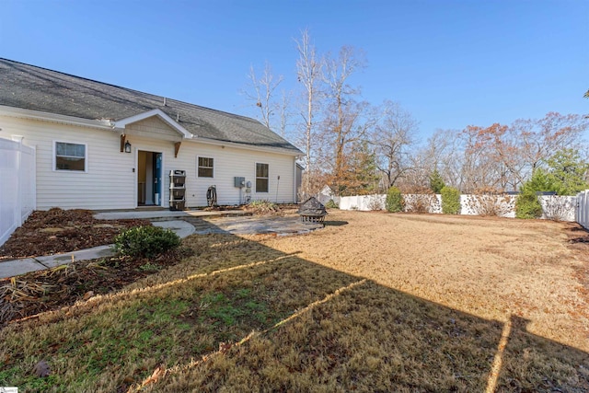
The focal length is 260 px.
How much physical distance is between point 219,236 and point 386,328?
4327mm

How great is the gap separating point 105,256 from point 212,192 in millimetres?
7057

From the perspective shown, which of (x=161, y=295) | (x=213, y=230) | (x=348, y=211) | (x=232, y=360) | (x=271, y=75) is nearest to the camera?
(x=232, y=360)

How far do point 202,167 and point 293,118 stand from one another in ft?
43.9

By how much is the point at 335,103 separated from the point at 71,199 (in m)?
16.6

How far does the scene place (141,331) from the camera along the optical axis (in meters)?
2.09

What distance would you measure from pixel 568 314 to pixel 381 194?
14335 millimetres

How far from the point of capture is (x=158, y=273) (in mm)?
3355

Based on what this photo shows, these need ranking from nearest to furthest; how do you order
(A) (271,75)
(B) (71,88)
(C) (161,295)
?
(C) (161,295) < (B) (71,88) < (A) (271,75)

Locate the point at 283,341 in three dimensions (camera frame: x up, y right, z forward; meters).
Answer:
(-1.16, -0.08, 2.08)

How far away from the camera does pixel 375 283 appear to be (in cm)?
342

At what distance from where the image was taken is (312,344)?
2080mm

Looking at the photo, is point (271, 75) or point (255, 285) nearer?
point (255, 285)

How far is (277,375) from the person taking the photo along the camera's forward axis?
5.58 feet

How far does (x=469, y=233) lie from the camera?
7.77 m

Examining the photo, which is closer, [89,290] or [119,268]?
[89,290]

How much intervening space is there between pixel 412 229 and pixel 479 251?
2.78 meters

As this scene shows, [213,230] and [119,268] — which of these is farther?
[213,230]

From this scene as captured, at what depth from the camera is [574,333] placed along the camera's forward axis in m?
2.47

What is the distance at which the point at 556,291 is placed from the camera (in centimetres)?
344

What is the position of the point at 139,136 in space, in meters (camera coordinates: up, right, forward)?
(2.04, -5.30, 8.93)

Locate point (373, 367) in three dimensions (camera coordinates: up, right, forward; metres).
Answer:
(-1.20, 0.55, 1.83)

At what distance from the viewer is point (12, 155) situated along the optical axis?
15.0 ft
